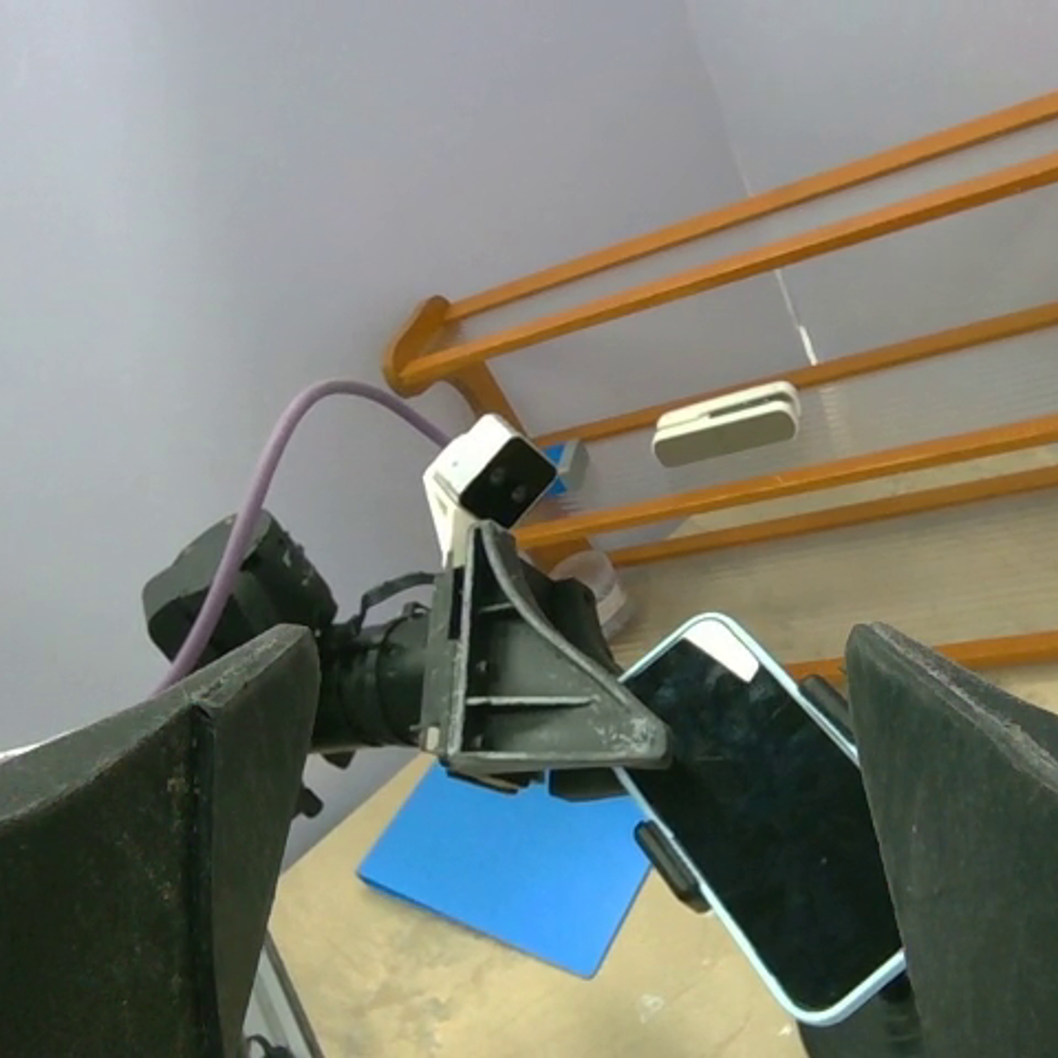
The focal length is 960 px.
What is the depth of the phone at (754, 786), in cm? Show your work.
Physical span ≈ 14.5 cm
Opposite edges: (656, 649), (892, 979)
Apparent span = √((892 - 656)² + (979 - 649)²) = 406 px
Depth = focal length × physical span / apparent span = 960 × 14.5 / 406 = 34.3 cm
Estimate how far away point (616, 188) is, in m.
0.812
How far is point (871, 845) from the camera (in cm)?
32.6
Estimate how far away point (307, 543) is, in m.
0.751
